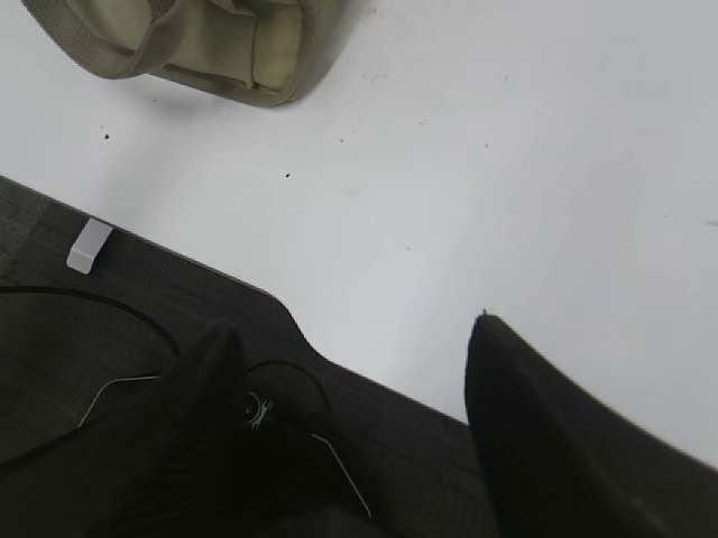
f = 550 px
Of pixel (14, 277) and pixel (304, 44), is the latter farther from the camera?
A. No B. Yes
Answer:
A.
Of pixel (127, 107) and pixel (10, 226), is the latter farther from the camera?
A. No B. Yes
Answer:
B.
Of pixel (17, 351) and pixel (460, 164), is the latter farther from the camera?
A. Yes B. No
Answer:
B.
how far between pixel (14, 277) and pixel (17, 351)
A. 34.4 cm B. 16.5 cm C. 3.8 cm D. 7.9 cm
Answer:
B.
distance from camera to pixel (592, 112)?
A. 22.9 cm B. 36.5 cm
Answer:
B.
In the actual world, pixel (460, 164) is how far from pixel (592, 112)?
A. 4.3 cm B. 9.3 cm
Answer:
B.
